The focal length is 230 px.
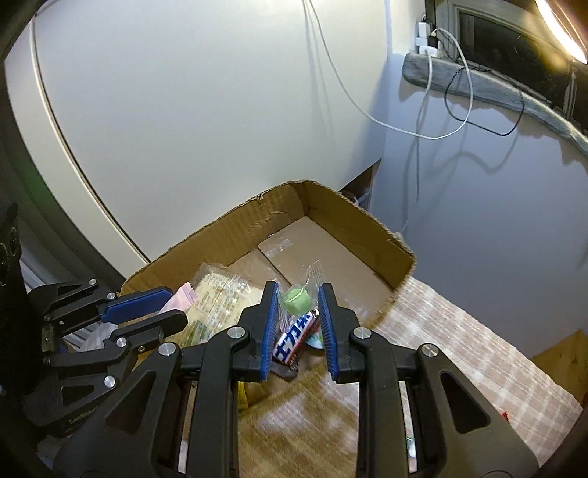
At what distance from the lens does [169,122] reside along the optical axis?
0.202 metres

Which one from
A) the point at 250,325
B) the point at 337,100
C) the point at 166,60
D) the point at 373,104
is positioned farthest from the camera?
the point at 373,104

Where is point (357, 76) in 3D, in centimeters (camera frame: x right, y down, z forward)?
(12.5, -31.4, 36.7)

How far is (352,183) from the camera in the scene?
2.223ft

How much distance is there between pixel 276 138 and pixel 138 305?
0.953 feet

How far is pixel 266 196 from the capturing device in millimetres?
255

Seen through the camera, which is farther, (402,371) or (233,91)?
(233,91)

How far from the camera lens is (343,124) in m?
0.416

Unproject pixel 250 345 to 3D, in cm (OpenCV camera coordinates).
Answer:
(-1.6, 4.1, 7.4)

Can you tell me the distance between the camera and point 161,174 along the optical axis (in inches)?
8.92

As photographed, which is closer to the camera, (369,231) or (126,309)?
(126,309)

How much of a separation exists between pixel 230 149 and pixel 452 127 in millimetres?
485

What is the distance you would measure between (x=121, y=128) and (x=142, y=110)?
2.9 centimetres

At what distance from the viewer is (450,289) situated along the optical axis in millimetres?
662

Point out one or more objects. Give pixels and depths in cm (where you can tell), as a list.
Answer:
- clear cracker bag (217, 294)
- green candy (296, 300): 12.1 cm

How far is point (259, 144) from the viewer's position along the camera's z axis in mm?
309

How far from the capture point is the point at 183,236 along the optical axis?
0.290 metres

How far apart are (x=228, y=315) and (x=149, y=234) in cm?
16.4
